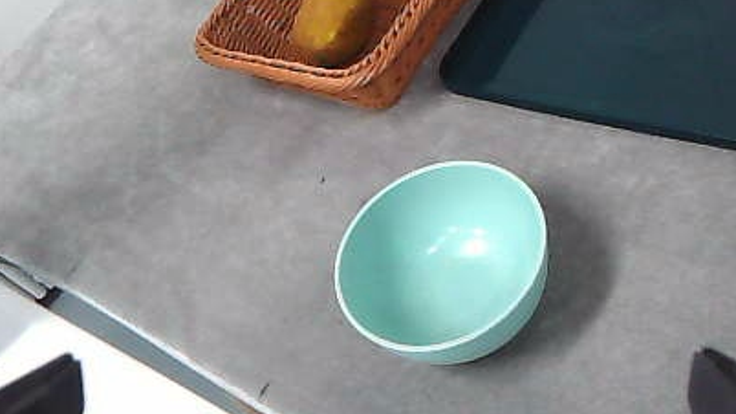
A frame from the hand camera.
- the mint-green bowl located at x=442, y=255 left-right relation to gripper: right
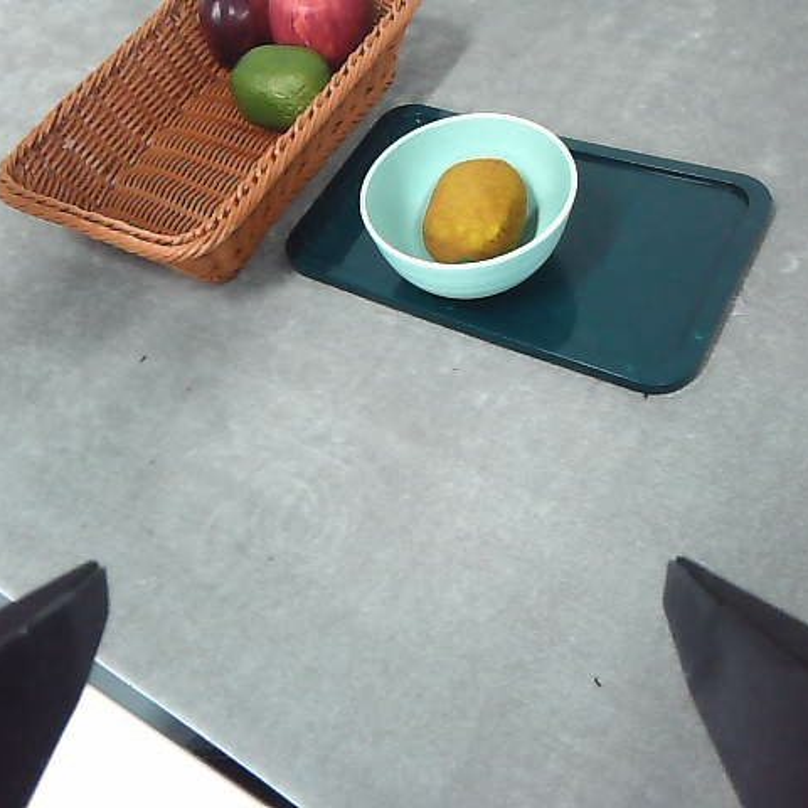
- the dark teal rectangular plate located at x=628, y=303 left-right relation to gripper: right
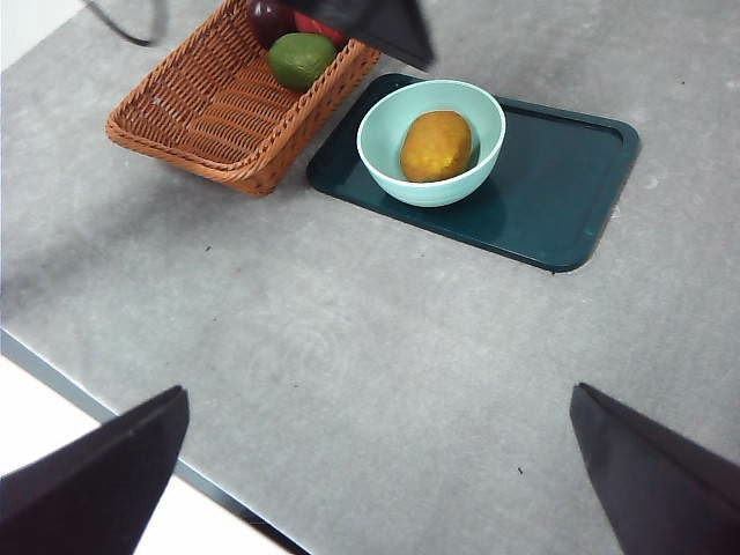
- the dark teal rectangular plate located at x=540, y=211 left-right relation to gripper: right
